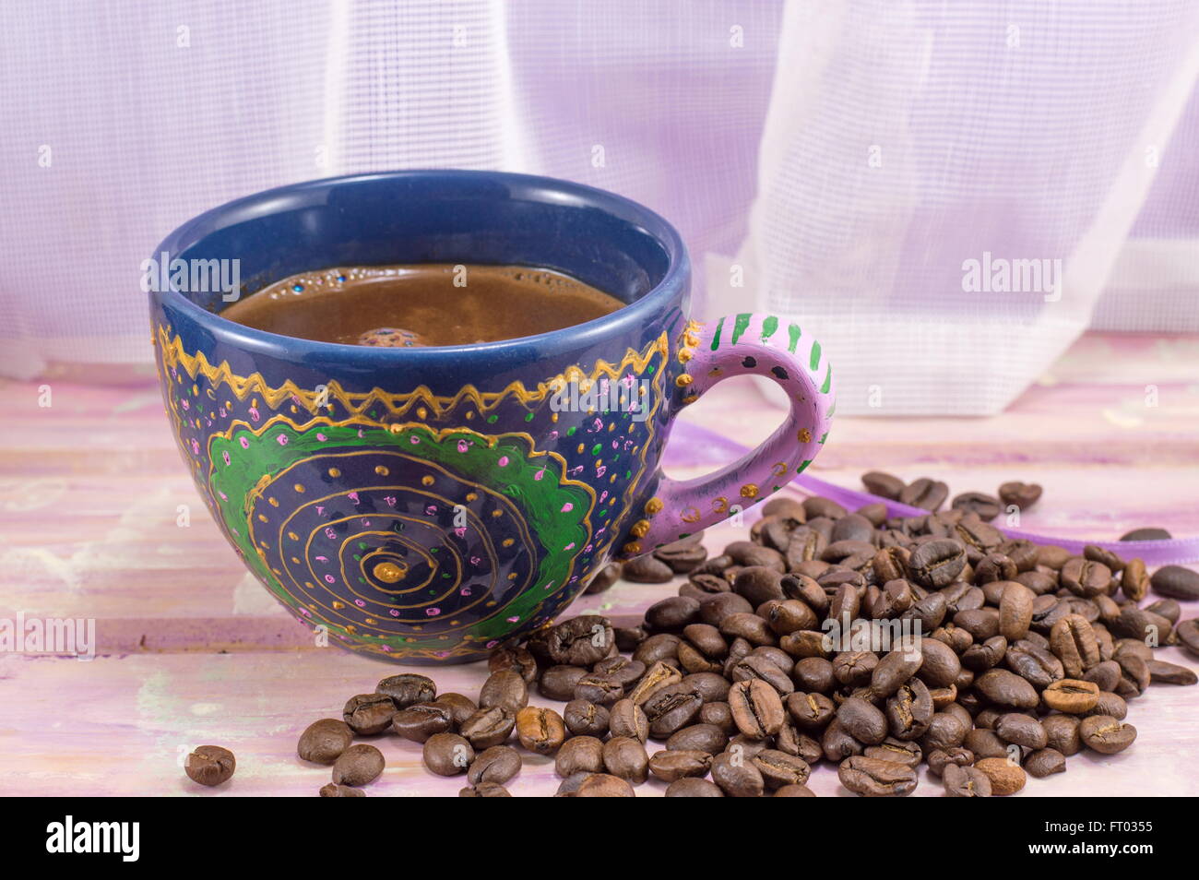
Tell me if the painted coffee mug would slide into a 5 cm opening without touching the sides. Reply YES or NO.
NO.

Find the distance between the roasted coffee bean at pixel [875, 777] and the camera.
30.7 cm.

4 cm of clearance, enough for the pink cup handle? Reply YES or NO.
YES.

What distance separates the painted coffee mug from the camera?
29.2 cm.

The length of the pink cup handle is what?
4.3 cm.

